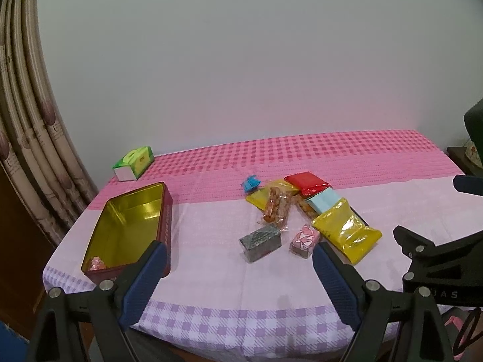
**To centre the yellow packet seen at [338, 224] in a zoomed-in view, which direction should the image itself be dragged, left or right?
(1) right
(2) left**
2

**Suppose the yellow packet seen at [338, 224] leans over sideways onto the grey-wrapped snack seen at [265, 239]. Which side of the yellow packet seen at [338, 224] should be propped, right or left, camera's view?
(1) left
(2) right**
1

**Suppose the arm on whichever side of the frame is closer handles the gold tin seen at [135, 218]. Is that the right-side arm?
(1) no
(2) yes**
1

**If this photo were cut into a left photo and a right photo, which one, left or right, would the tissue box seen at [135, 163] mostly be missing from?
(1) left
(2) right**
2

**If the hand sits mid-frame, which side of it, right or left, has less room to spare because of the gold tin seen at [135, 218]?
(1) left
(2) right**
1

